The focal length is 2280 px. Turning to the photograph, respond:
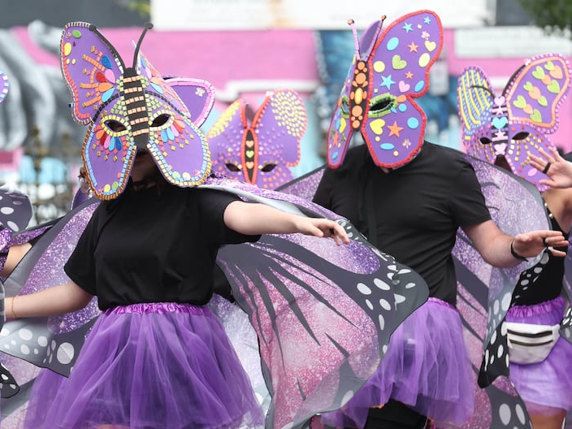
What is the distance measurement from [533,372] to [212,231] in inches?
166

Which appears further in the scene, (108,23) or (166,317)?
(108,23)

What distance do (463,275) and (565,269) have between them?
1198 mm

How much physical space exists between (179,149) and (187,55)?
3420cm

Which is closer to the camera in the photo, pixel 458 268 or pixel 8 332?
pixel 8 332

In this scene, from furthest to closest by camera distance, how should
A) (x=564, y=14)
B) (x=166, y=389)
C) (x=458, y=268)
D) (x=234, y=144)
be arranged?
1. (x=564, y=14)
2. (x=234, y=144)
3. (x=458, y=268)
4. (x=166, y=389)

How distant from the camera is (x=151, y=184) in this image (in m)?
9.09

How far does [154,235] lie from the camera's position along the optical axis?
876 cm

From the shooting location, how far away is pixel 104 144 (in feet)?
29.5

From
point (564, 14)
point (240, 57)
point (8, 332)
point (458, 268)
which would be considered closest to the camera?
point (8, 332)

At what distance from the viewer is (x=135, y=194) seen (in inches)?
360

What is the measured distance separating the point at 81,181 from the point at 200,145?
1965 mm

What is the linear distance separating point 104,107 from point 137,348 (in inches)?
40.2

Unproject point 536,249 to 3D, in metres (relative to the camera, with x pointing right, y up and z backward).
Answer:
(1.07, -0.15, -9.75)

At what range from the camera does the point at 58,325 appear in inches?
406

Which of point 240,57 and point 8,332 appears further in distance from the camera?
point 240,57

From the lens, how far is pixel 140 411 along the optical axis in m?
8.52

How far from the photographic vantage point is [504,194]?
11385 mm

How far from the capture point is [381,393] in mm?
10431

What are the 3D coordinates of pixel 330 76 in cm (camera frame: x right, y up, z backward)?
(81, 253, -4191)

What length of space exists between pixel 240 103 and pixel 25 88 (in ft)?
91.8

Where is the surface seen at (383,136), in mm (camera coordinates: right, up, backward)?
(480, 384, -11196)

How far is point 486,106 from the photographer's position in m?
13.2
